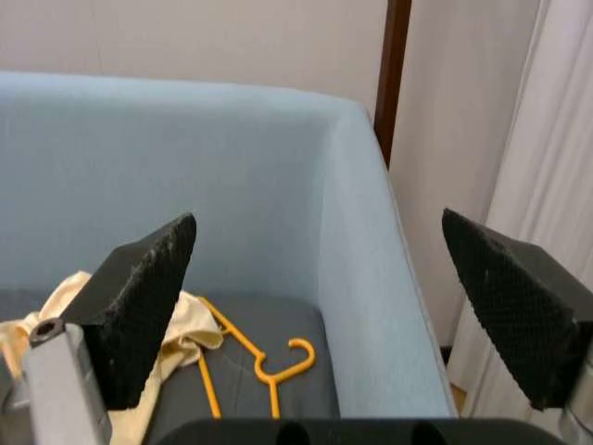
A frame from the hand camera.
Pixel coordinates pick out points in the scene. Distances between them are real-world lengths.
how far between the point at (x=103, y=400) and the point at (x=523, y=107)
90.6 cm.

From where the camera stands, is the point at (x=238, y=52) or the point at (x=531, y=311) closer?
The point at (x=531, y=311).

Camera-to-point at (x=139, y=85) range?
70.1 cm.

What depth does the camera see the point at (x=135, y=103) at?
67.6 cm.

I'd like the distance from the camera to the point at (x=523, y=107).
71.3 cm.

